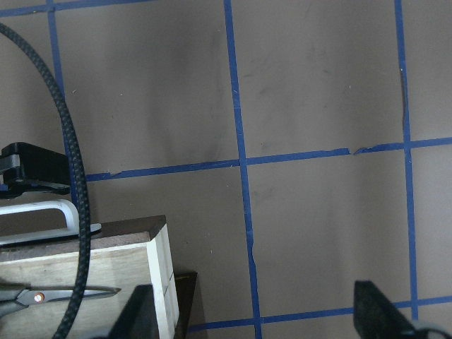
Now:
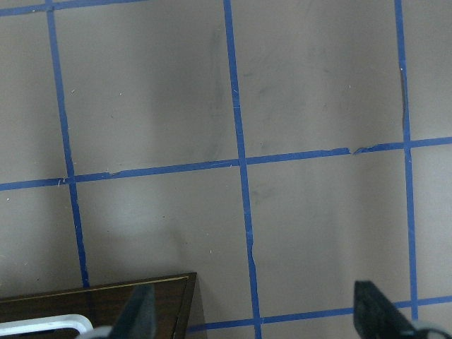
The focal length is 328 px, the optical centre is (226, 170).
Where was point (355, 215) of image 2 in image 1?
[355, 215]
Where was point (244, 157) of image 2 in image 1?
[245, 157]
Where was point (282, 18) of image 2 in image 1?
[283, 18]
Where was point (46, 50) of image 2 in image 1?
[47, 51]
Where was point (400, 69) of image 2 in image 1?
[400, 70]
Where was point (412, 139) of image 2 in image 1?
[412, 139]
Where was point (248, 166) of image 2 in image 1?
[248, 166]
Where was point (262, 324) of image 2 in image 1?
[262, 324]
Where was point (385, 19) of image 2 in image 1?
[386, 19]
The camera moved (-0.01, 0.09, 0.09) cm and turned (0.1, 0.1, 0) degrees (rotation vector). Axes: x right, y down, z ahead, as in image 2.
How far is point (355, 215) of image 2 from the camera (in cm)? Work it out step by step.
In image 1: (355, 215)
Lens distortion: small
Corrected for the turn = (355, 215) rotated by (-0.1, -0.1, 0) degrees = (354, 216)
Parallax in x = 354 - 355 = -1 px, too small to triangulate
Depth: about 48.0 cm
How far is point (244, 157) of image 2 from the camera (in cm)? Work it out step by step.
In image 1: (245, 157)
Lens distortion: small
Corrected for the turn = (245, 157) rotated by (-0.1, -0.1, 0) degrees = (244, 158)
Parallax in y = 158 - 157 = 1 px, too small to triangulate
Depth: about 47.0 cm
